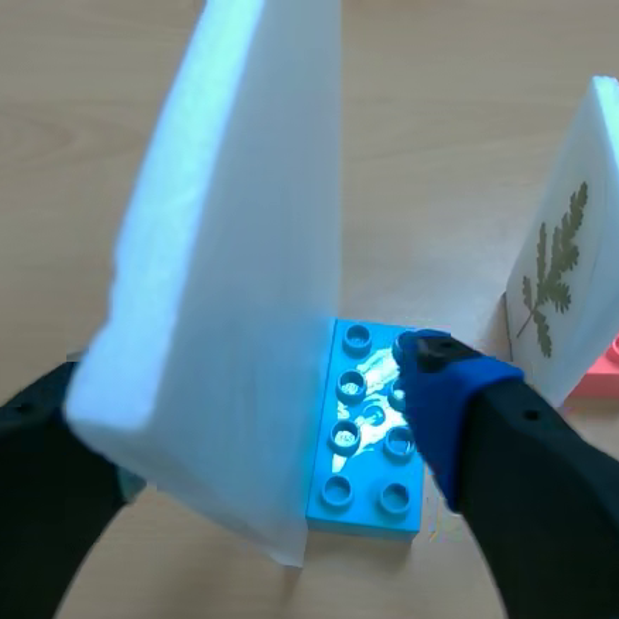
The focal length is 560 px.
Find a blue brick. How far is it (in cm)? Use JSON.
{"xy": [368, 465], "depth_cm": 16.7}
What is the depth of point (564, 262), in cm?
14.2
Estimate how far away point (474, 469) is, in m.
0.113
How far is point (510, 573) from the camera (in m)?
0.102
